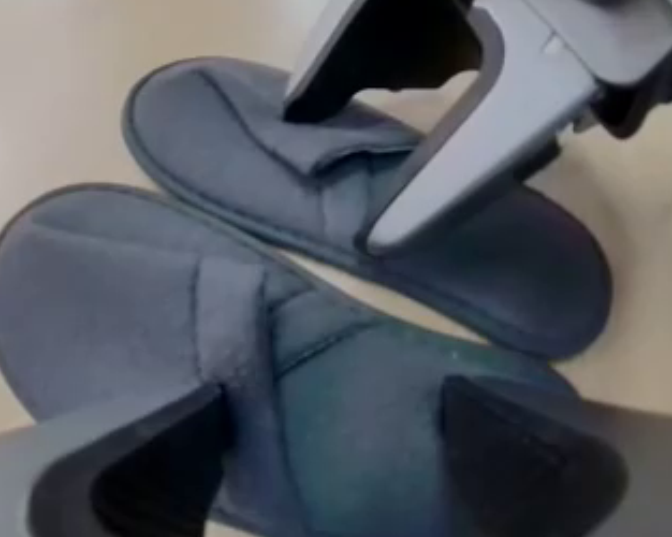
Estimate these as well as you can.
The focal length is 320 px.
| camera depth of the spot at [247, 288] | 10.2 centimeters |
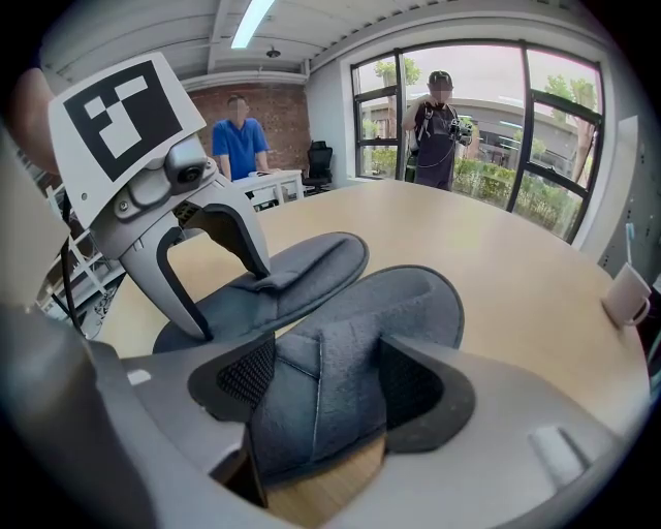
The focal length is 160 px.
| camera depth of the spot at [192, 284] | 16.6 centimeters |
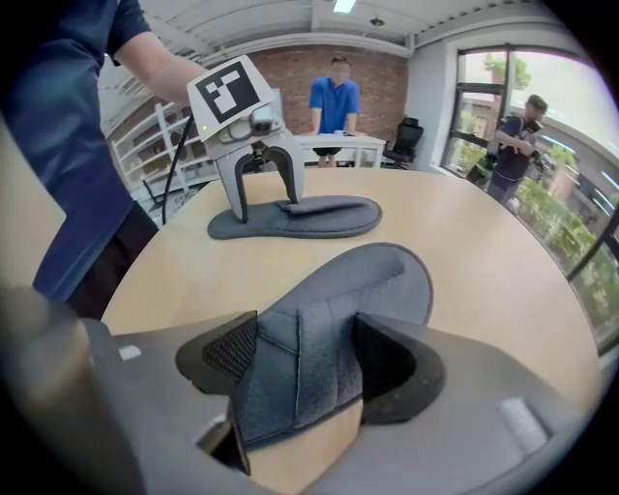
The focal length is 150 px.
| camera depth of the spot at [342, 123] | 125.7 centimeters |
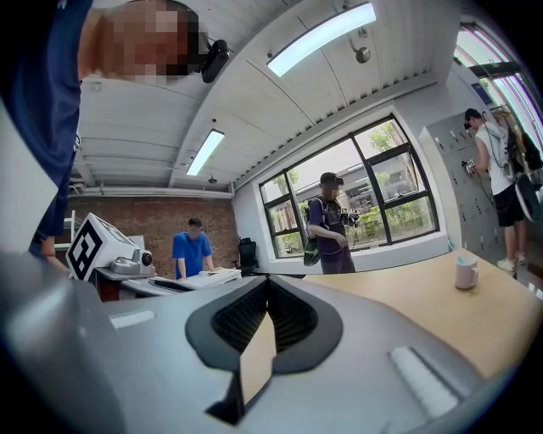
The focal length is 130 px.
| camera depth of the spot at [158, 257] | 206.7 centimeters |
